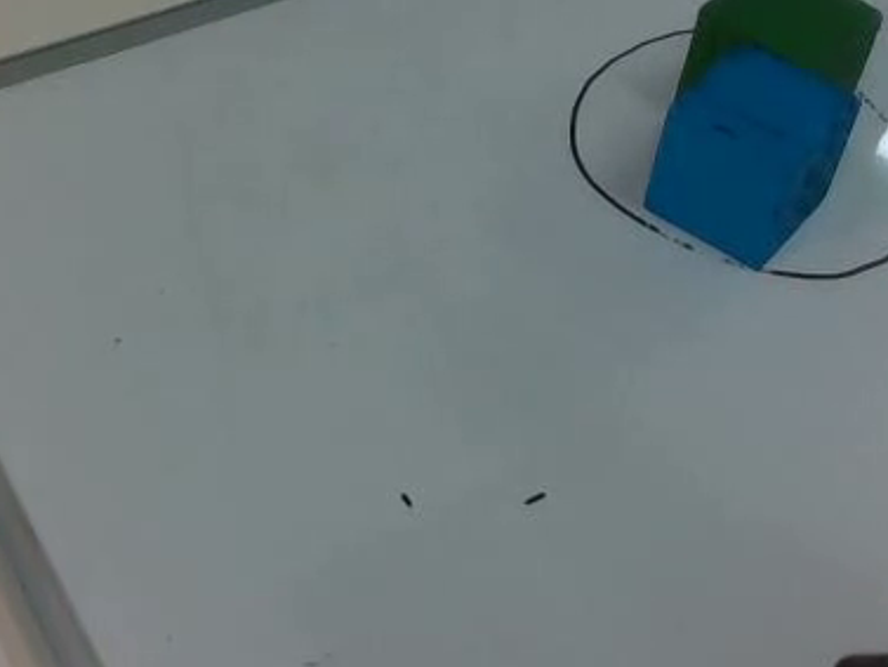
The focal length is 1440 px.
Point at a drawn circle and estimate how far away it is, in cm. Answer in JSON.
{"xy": [623, 208], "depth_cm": 54.1}
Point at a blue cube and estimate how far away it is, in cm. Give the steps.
Position in the image: (754, 137)
Opposite edges: (704, 239), (792, 64)
Apparent span = √((792 - 704)² + (239 - 64)²) = 196 px
Physical span ≈ 6.7 cm
Depth = focal length × physical span / apparent span = 1440 × 6.7 / 196 = 49.2 cm
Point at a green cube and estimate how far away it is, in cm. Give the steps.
Position in the image: (785, 12)
Opposite edges: (696, 24), (879, 24)
Apparent span = 879 - 696 = 183 px
Physical span ≈ 6.6 cm
Depth = focal length × physical span / apparent span = 1440 × 6.6 / 183 = 51.9 cm
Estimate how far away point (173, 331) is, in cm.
49.6
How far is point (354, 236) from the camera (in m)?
0.528
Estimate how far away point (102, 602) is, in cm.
42.7
